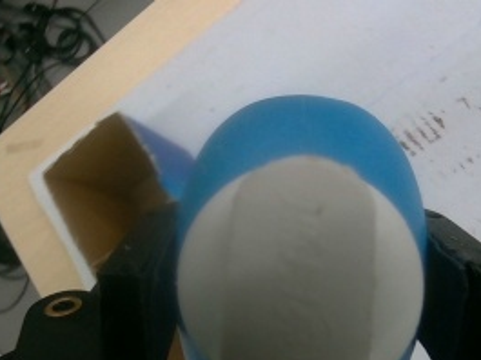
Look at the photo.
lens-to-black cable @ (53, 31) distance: 130.6 centimetres
